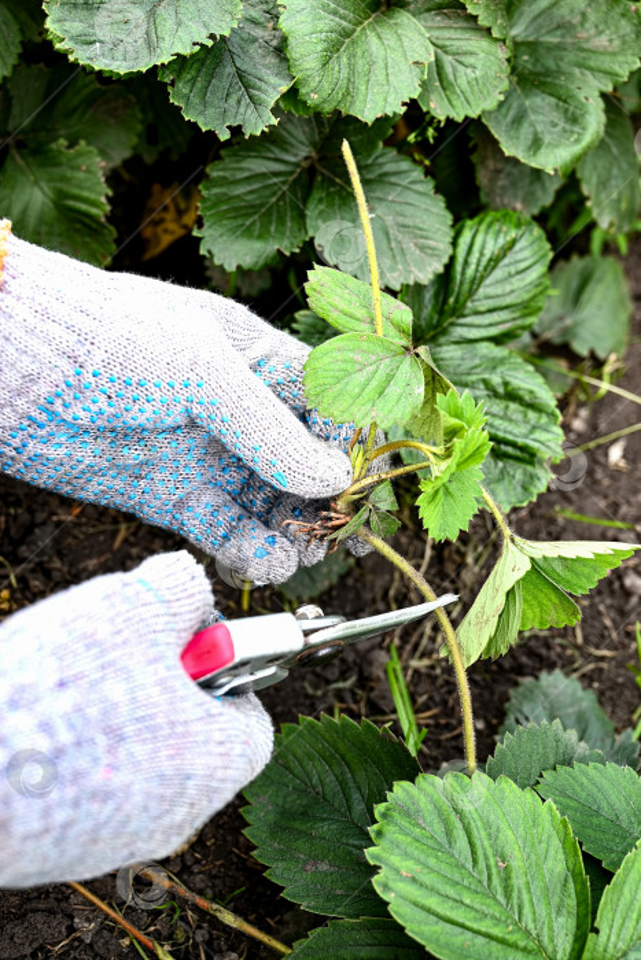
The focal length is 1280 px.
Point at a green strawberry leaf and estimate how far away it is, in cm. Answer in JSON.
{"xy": [324, 811], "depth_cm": 56.4}
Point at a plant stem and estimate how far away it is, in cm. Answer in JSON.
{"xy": [448, 639], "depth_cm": 54.1}
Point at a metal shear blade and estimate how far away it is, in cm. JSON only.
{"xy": [361, 626], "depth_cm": 49.9}
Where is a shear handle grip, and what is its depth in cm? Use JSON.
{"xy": [209, 652], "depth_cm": 45.8}
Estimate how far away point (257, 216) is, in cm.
63.8
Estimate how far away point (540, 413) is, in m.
0.65
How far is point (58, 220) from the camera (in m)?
0.65
